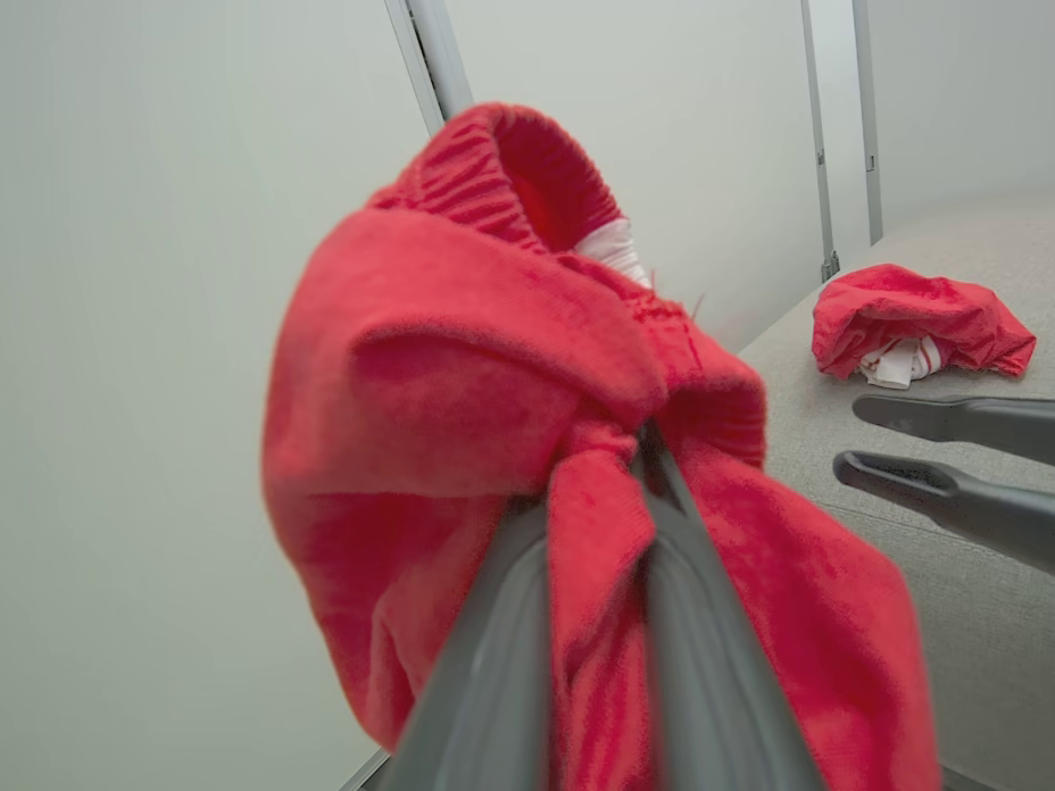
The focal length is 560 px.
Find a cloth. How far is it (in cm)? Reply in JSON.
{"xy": [883, 305], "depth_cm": 47.5}
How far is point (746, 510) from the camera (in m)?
0.082
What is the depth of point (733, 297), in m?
1.195
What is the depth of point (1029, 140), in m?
1.017
